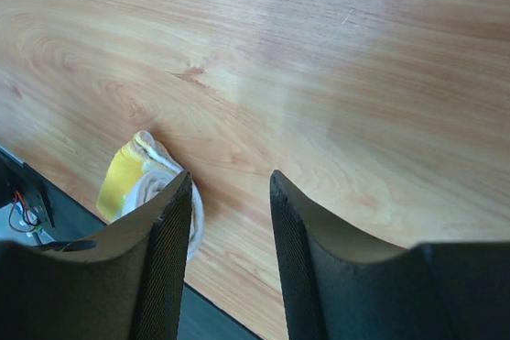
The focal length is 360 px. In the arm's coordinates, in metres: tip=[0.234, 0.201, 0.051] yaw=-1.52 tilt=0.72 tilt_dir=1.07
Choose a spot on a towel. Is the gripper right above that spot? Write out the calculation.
Towel: at (143, 169)
Spot straight below the gripper: (279, 141)
Error right in the image ≈ -0.089 m
Error up in the image ≈ -0.045 m
Image right, in the arm's axes = (cos(yaw), sin(yaw)) = (cos(-1.52), sin(-1.52)) = (0.051, -0.999)
Image up, in the arm's axes = (-sin(yaw), cos(yaw)) = (0.999, 0.051)
Move = error right × image right + error up × image up = -0.089 × (0.051, -0.999) + (-0.045) × (0.999, 0.051) = (-0.049, 0.087) m
Goal = tip + move = (0.234, 0.201) + (-0.049, 0.087) = (0.185, 0.288) m
Length of the move = √((-0.049)² + 0.087²) = 0.100 m
Lined up (within 0.02 m)? 0.100 ≥ 0.02, so no
